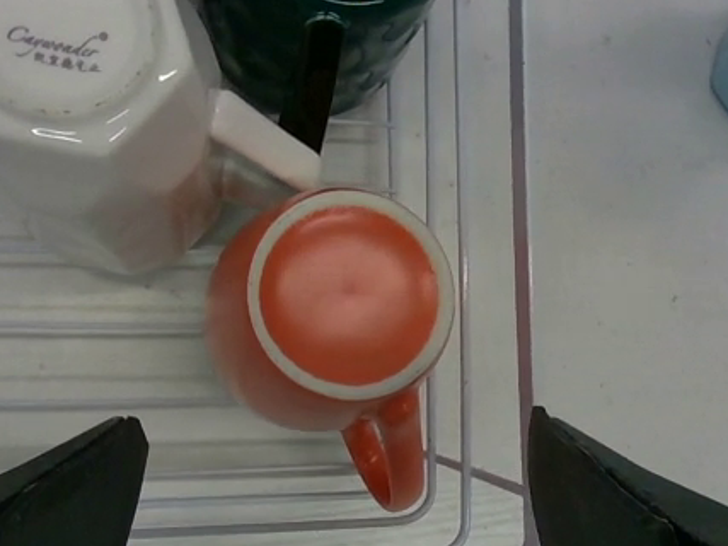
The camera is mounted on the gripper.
If something is placed just right of the dark teal mug near x=321, y=7 in the picture, is it on the side of the dark teal mug near x=321, y=7 that faces the upside-down white mug near x=65, y=92?
Options: no | yes
no
Which side of the upside-down white mug near x=65, y=92 is its near side to the gripper, left or right, as the camera sees it?
Options: left | right
right
Which is nearer to bumping into the bottom border of the picture: the upside-down white mug near x=65, y=92 or the dark teal mug near x=321, y=7?
Options: the upside-down white mug | the dark teal mug
the upside-down white mug
